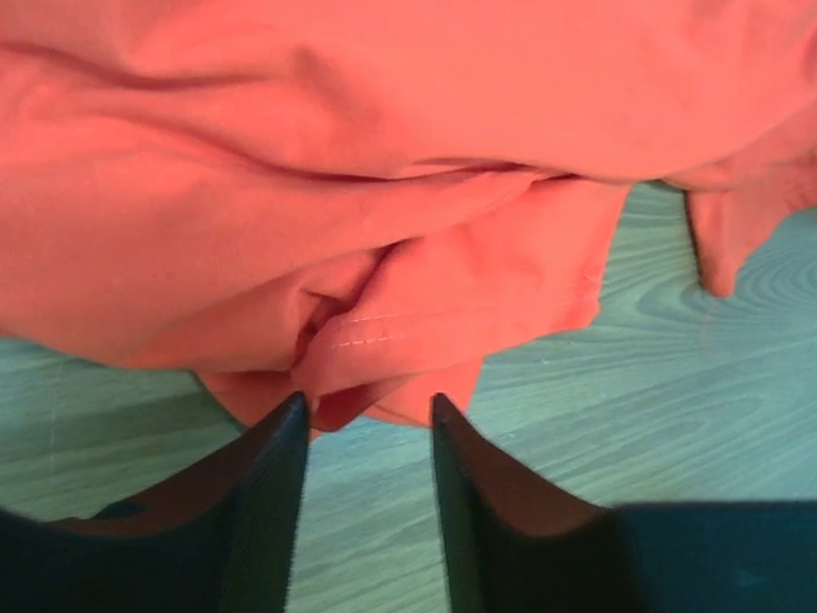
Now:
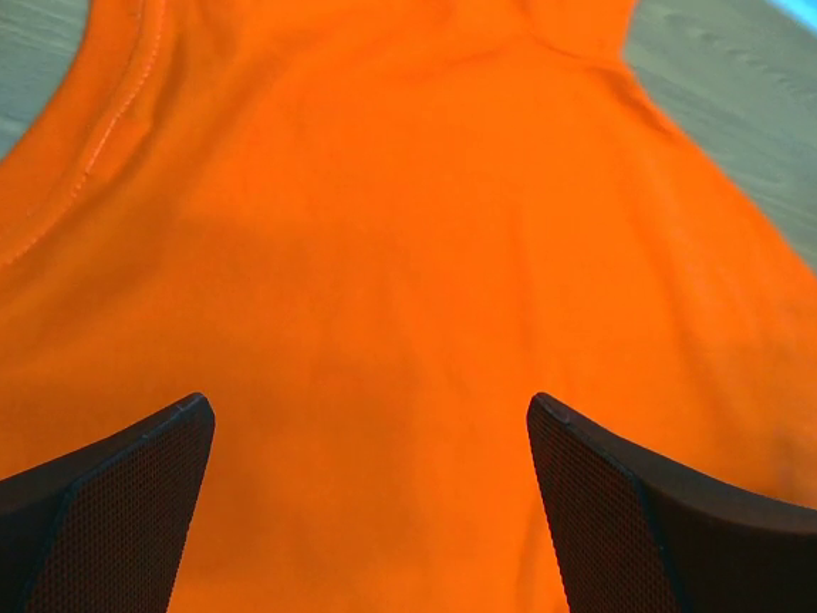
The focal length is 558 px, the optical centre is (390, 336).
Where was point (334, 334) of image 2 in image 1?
out of view
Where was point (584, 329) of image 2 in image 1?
out of view
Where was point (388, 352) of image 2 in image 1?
out of view
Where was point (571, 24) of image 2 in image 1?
out of view
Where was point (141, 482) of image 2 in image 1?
on the gripper
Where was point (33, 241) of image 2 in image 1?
out of view
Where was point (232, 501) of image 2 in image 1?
out of view
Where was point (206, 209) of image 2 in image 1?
out of view
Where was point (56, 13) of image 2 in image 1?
out of view
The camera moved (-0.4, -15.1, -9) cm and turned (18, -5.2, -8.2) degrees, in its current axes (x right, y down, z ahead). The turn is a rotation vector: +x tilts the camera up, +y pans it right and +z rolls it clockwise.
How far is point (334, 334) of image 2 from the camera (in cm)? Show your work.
Match in image 1: out of view, so can't triangulate
Depth by eye: about 25.7 cm
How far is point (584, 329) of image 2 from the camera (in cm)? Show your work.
Match in image 1: out of view, so can't triangulate
Depth by eye: about 32.4 cm
